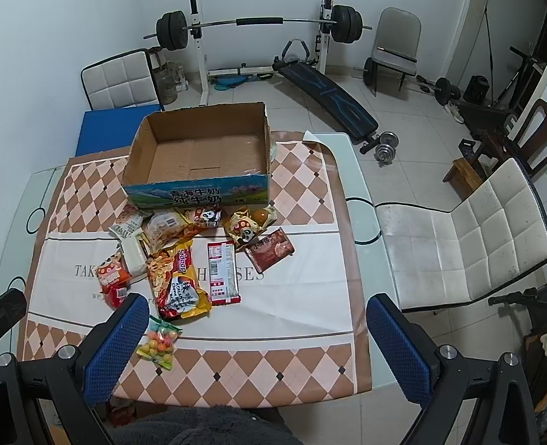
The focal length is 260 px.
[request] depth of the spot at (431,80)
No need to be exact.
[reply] It's 208 cm away.
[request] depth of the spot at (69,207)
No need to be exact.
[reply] It's 63 cm away.
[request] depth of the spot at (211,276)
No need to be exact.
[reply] It's 54 cm away.
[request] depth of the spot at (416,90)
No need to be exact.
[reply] It's 208 cm away.
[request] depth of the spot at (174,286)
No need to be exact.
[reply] It's 51 cm away.
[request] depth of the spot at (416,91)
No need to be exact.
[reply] It's 206 cm away.
